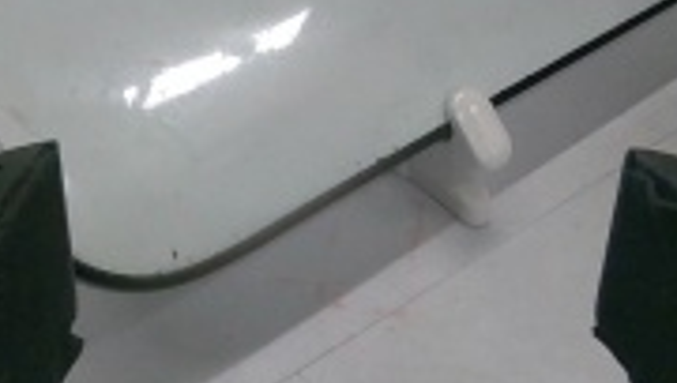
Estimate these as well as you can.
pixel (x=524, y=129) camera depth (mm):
266
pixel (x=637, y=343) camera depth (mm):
102
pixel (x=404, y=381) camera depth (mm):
196
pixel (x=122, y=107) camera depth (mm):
175
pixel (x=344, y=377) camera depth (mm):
195
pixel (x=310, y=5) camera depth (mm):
203
